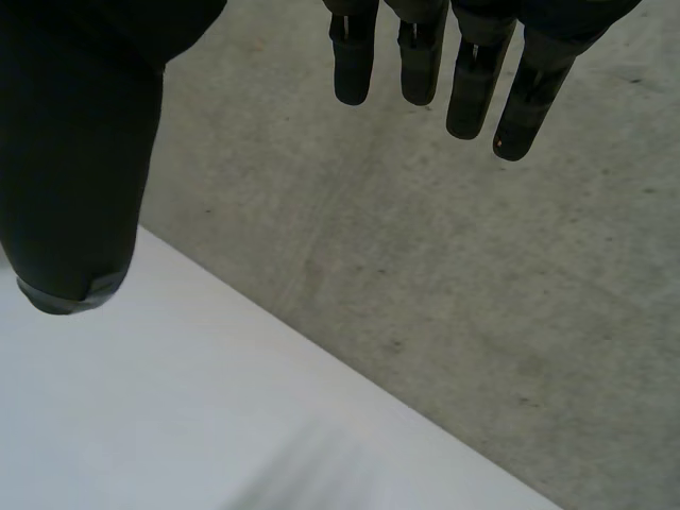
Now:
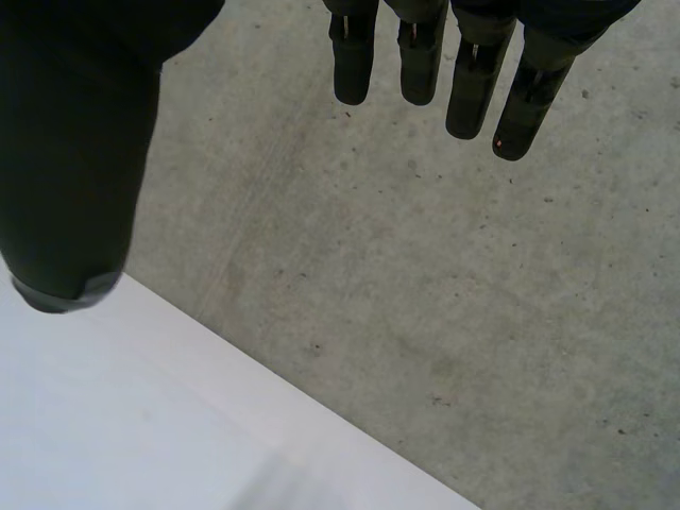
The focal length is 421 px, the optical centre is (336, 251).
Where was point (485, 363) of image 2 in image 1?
[576, 364]
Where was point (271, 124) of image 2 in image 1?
[348, 121]
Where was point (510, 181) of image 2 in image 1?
[605, 171]
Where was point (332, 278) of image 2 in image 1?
[411, 275]
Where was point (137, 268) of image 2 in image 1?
[217, 265]
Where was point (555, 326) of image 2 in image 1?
[657, 326]
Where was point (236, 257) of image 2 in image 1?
[314, 254]
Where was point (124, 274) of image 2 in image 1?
[203, 271]
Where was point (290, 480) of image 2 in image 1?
[382, 477]
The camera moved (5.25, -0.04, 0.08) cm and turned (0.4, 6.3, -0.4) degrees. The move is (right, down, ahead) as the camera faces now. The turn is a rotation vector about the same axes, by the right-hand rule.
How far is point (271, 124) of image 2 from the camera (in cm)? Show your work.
In image 1: (348, 121)
Lens distortion: small
Corrected for the turn = (348, 121) rotated by (-0.4, -6.3, 0.4) degrees = (303, 124)
Shift in x = 303 - 271 = 32 px
Pixels from centre = 303 - 336 = -33 px
Depth = (focal length * move right - pixels from centre * move ahead) / shift = (421 * 5.25 - (-33) * 0.08) / 32 = (2210.25 - (-2.64)) / 32 = 2212.89 / 32 = 69.2 cm
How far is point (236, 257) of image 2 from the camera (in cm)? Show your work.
In image 1: (314, 254)
Lens distortion: small
Corrected for the turn = (314, 254) rotated by (-0.4, -6.3, 0.4) degrees = (267, 257)
Shift in x = 267 - 236 = 31 px
Pixels from centre = 267 - 336 = -69 px
Depth = (focal length * move right - pixels from centre * move ahead) / shift = (421 * 5.25 - (-69) * 0.08) / 31 = (2210.25 - (-5.52)) / 31 = 2215.77 / 31 = 71.5 cm
